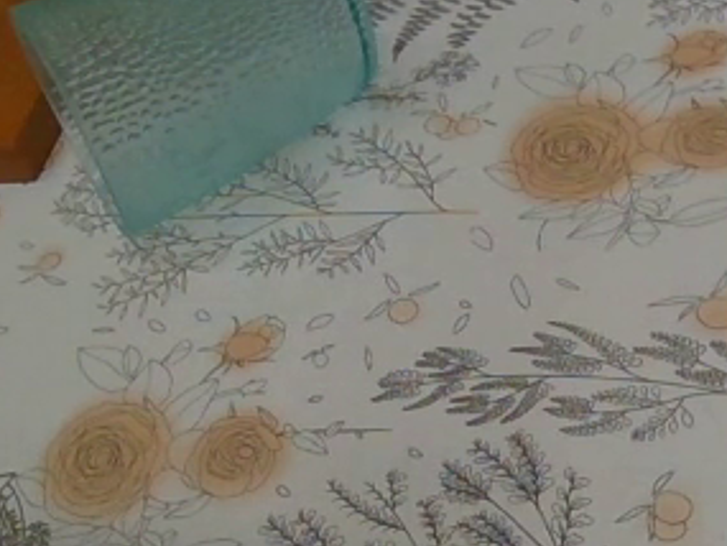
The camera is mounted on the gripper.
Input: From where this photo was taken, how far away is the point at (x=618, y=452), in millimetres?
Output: The camera is 251 millimetres from the point at (x=618, y=452).
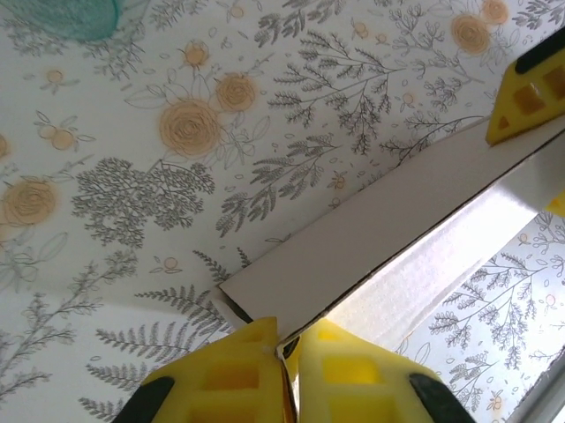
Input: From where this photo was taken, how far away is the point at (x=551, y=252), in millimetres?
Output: The camera is 287 millimetres from the point at (x=551, y=252).
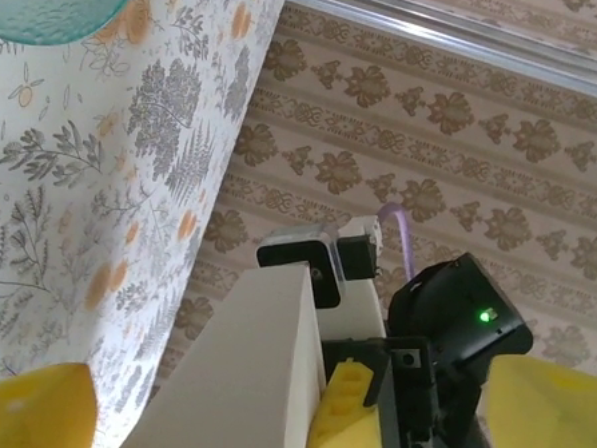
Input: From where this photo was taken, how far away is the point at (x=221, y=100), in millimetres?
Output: The camera is 579 millimetres from the point at (x=221, y=100).
